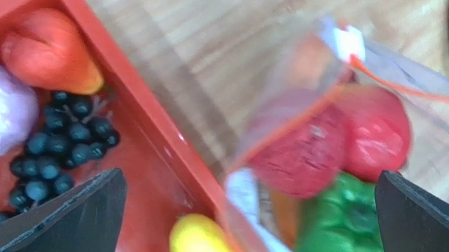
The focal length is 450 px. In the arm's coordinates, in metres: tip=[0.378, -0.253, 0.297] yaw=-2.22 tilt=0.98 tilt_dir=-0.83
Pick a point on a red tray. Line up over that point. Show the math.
Red tray: pixel (175, 188)
Where the gripper would land: (180, 168)
Gap right in the image ≈ 0.002 m
Gap up in the image ≈ -0.020 m
Image right, in the arm's axes = (cos(yaw), sin(yaw)) = (cos(-2.22), sin(-2.22)) = (-0.605, -0.797)
Image up, in the arm's axes = (-sin(yaw), cos(yaw)) = (0.797, -0.605)
Move = gap right · image right + gap up · image up = 0.002 · (-0.605, -0.797) + (-0.020) · (0.797, -0.605) = (-0.017, 0.011) m
Target = tip + move = (0.378, -0.253) + (-0.017, 0.011) = (0.361, -0.242) m
Distance to move = √((-0.017)² + 0.011²) = 0.02025 m
Lined up before the move (within 0.02 m)? 0.02025 ≥ 0.02, so no
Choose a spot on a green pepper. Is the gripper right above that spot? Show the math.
Green pepper: pixel (339, 246)
Where the gripper would land: (180, 168)
Gap right in the image ≈ 0.082 m
Gap up in the image ≈ -0.043 m
Image right, in the arm's axes = (cos(yaw), sin(yaw)) = (cos(-2.22), sin(-2.22)) = (-0.605, -0.797)
Image up, in the arm's axes = (-sin(yaw), cos(yaw)) = (0.797, -0.605)
Move = gap right · image right + gap up · image up = 0.082 · (-0.605, -0.797) + (-0.043) · (0.797, -0.605) = (-0.084, -0.039) m
Target = tip + move = (0.378, -0.253) + (-0.084, -0.039) = (0.294, -0.292) m
Distance to move = √((-0.084)² + (-0.039)²) = 0.093 m
Lined up (within 0.02 m)? 0.093 ≥ 0.02, so no
